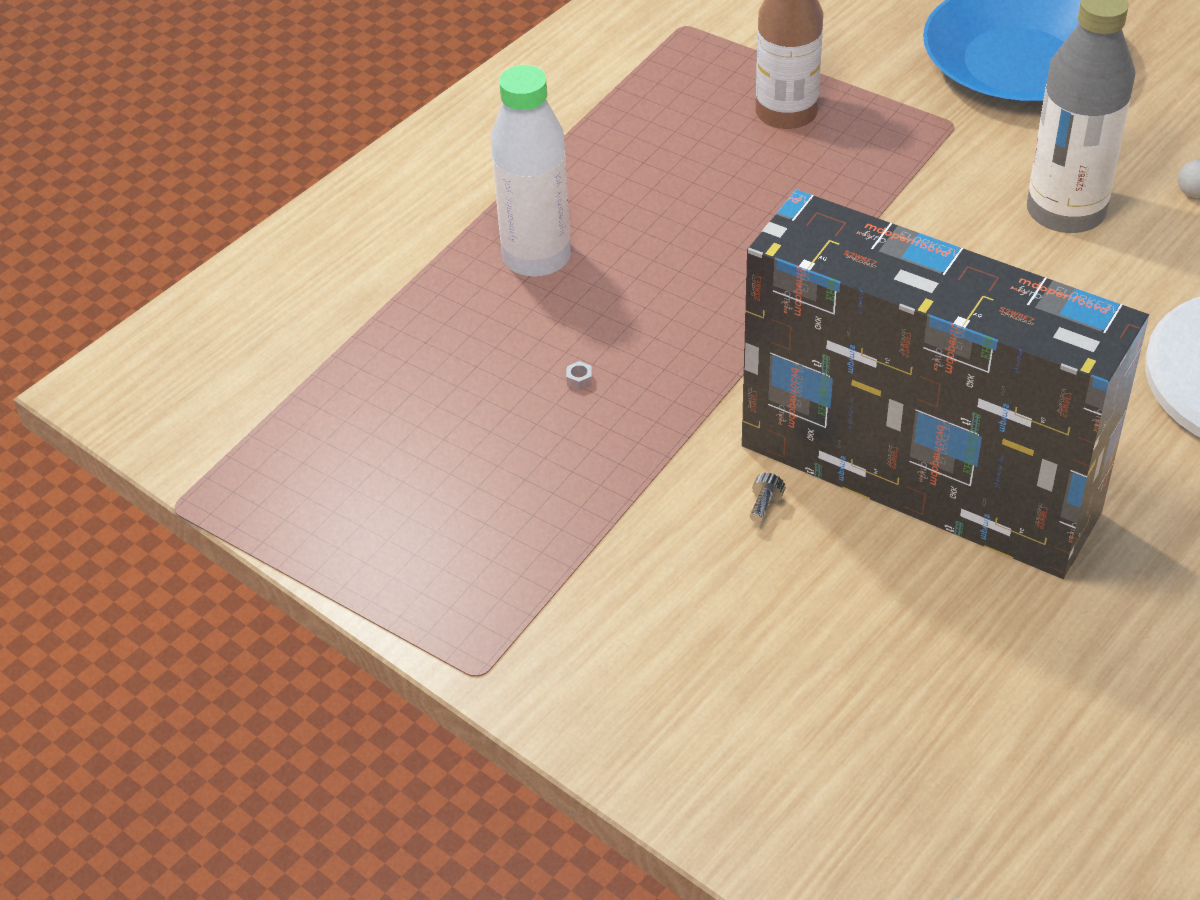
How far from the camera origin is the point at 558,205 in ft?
4.239

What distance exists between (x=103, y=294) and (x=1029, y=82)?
1.637m

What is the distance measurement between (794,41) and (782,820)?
23.19 inches

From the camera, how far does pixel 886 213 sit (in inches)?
53.57

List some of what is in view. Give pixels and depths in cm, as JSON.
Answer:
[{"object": "bottle", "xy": [1082, 121], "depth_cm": 127.0}, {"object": "box", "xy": [935, 379], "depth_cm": 108.3}]

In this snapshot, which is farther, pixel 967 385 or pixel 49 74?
pixel 49 74

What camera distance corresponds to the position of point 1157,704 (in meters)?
1.077

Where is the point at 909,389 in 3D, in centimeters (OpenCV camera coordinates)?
(17.5, -3.4, 110.0)

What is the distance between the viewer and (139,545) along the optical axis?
241.7 centimetres

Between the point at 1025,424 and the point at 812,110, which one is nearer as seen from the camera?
the point at 1025,424

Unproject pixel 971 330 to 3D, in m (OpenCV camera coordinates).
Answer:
(0.199, -0.064, 1.044)

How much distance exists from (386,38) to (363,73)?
95mm

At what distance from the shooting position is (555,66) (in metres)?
1.488

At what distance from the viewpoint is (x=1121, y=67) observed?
4.102ft

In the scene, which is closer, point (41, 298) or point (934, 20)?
point (934, 20)

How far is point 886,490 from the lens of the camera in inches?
46.03

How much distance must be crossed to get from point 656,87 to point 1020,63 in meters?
0.274

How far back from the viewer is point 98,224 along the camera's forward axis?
283.2 cm
